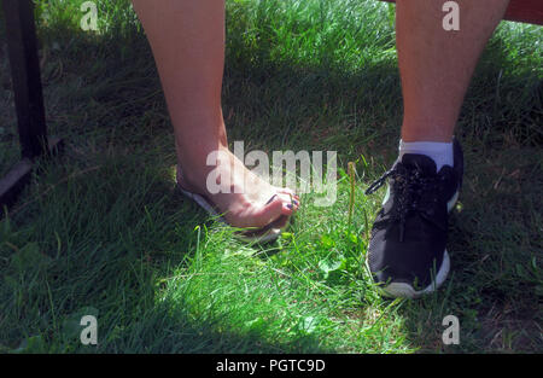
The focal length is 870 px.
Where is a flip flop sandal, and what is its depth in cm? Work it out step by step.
Position in the image: (244, 233)
Opposite edges: (177, 187), (279, 234)
Size in the image = √((279 - 177)² + (234 - 187)²) = 112 px
Physical size ≈ 14.8 cm
Distance = focal length · physical size / size in the image = 870 · 14.8 / 112 = 115.0 cm
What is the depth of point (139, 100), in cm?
144.4
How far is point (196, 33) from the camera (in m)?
1.124
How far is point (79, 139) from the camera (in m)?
1.356
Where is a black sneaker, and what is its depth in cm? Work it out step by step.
Position in the image: (414, 225)
Opposite edges: (397, 296), (454, 139)
Size in the image = √((454 - 397)² + (296 - 139)²) = 167 px
Physical size ≈ 21.2 cm
Distance = focal length · physical size / size in the image = 870 · 21.2 / 167 = 110.4 cm
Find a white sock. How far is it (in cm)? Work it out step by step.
Position in the image: (430, 151)
Opposite edges: (400, 145), (451, 156)
Size in the image = √((451 - 400)² + (156 - 145)²) = 52 px
Physical size ≈ 6.9 cm
Distance = focal length · physical size / size in the image = 870 · 6.9 / 52 = 115.4 cm
